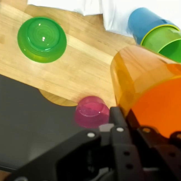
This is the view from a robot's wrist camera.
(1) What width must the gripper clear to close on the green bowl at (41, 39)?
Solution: 11.8 centimeters
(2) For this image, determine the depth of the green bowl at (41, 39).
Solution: 53.2 centimeters
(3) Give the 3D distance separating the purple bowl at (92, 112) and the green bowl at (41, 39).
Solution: 29.6 centimeters
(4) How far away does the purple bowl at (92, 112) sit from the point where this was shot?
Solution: 70.1 centimeters
